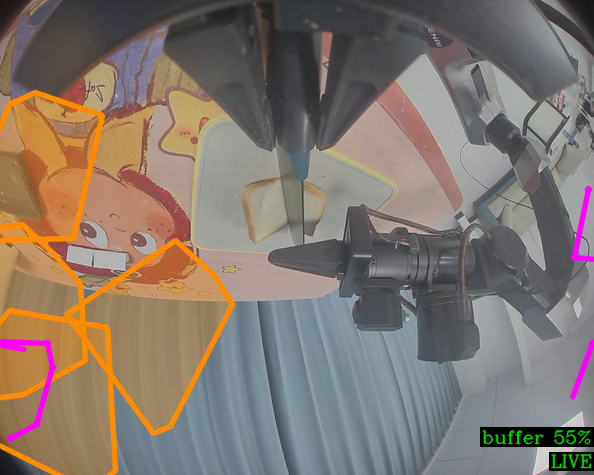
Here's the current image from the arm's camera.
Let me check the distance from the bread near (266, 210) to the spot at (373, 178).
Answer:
Estimated: 137 mm.
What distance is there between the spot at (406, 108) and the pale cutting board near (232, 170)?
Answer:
It's about 182 mm.
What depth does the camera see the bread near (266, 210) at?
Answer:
Approximately 189 mm.
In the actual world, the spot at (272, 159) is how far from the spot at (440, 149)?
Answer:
Close to 221 mm.
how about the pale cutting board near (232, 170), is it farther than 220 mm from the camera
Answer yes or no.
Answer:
No
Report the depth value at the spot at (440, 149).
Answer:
180 mm or so.
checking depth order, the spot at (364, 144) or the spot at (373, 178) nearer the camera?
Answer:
The spot at (364, 144) is in front.
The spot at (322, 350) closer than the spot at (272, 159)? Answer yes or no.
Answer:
No
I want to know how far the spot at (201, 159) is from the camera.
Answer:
Approximately 136 mm.
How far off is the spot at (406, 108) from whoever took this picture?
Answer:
Maybe 131 mm.
